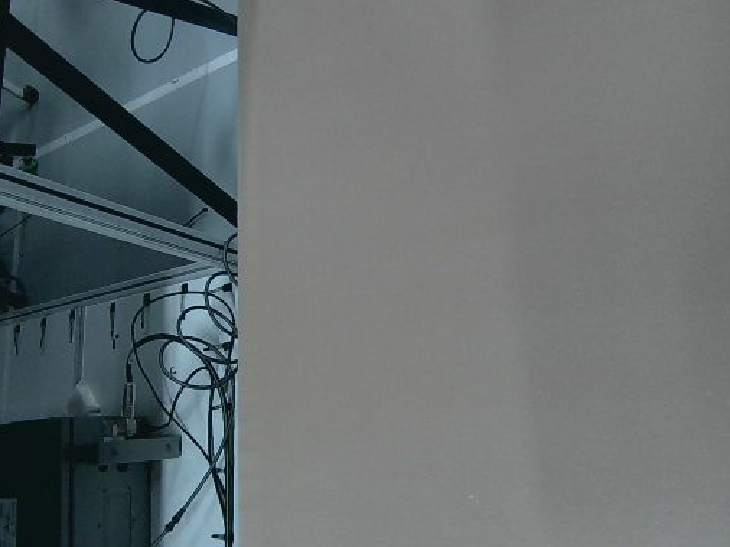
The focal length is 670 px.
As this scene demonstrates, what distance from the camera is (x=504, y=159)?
1.129 feet

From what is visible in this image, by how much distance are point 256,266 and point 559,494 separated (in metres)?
0.22

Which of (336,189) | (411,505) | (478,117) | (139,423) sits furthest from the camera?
(139,423)

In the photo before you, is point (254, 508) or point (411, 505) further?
point (254, 508)

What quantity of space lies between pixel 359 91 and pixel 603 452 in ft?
0.79

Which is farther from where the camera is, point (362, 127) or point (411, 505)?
point (362, 127)

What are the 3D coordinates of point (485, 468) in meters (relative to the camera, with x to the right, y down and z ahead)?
(0.056, 0.090, 0.312)

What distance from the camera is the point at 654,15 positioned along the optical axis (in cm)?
32.2

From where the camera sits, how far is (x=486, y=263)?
336mm

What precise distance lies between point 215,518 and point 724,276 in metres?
0.55

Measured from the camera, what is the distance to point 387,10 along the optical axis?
0.41m

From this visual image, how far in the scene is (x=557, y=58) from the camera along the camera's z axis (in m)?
0.34

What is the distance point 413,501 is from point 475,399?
5.9 cm

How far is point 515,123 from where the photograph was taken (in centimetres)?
34.5

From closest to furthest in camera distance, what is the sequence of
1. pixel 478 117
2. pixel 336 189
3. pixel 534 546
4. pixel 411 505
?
pixel 534 546
pixel 411 505
pixel 478 117
pixel 336 189

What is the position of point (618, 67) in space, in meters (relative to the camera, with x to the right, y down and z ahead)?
(0.119, -0.097, 0.325)

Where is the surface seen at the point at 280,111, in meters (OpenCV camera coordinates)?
(-0.055, -0.105, 0.436)

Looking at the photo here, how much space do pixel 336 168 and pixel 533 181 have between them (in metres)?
0.12

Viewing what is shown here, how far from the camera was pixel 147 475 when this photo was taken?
0.71 m

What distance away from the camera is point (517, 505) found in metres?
0.30

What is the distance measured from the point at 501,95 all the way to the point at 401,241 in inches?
3.57

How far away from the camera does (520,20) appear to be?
0.36 meters
